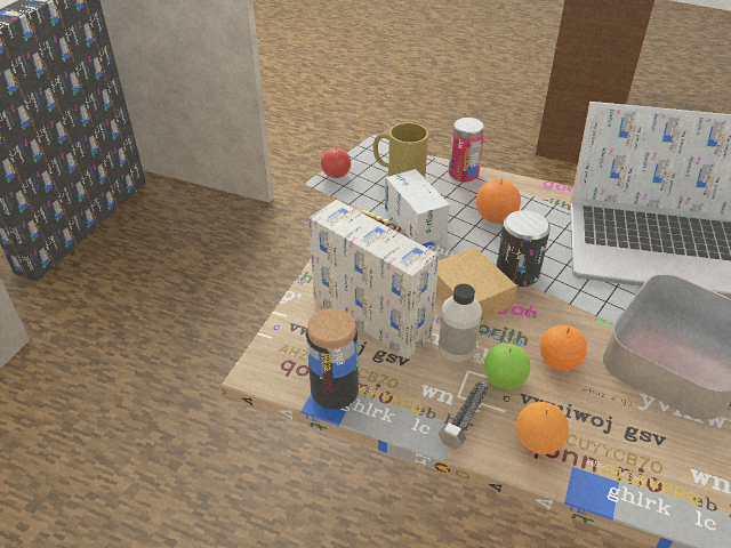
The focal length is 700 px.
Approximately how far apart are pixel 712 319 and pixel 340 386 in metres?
0.599

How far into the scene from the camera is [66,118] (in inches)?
85.39

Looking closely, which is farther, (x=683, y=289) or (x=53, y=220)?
(x=53, y=220)

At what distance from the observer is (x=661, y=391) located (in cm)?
98.7

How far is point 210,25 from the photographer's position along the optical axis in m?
2.153

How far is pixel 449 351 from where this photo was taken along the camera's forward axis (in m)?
1.045

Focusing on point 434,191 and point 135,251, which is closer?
point 434,191

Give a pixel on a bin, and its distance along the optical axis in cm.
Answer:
(676,341), 107.9 cm

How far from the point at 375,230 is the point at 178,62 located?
1550 mm

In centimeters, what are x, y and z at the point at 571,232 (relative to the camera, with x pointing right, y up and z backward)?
(37.1, 7.5, -126.9)

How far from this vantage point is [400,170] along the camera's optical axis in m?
1.345

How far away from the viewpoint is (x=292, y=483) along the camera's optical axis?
1706 millimetres

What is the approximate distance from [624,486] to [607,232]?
0.510 metres

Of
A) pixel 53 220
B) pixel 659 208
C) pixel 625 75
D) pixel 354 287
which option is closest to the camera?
pixel 354 287

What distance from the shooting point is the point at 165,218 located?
97.51 inches

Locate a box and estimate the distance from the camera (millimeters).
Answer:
[374,276], 1004 millimeters

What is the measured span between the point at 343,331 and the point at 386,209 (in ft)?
1.532

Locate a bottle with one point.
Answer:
(459, 324)

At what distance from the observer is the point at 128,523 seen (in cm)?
162.9

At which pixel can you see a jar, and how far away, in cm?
(332,359), 91.1 cm

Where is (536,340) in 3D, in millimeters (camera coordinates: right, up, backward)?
(263, -103, -1086)
